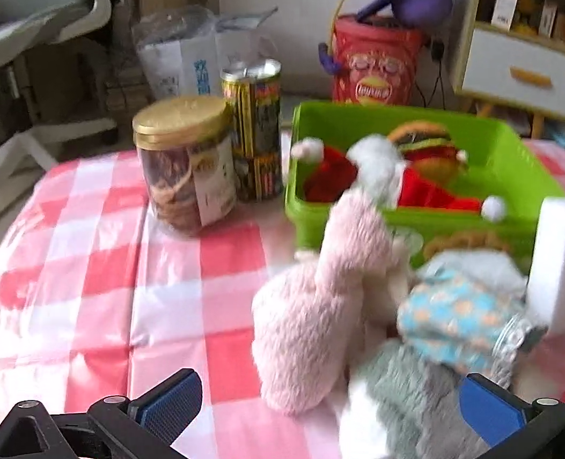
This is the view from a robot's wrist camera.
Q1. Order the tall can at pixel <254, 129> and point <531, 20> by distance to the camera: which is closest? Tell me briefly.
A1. The tall can at pixel <254, 129> is closest.

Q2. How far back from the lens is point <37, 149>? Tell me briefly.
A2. About 100.0 centimeters from the camera.

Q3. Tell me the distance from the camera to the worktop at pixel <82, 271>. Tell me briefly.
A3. Depth: 33.4 centimeters.

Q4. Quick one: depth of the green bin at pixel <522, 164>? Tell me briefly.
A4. It's 37.3 centimeters away.

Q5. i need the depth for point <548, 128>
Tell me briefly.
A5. Point <548, 128> sits about 103.3 centimeters away.

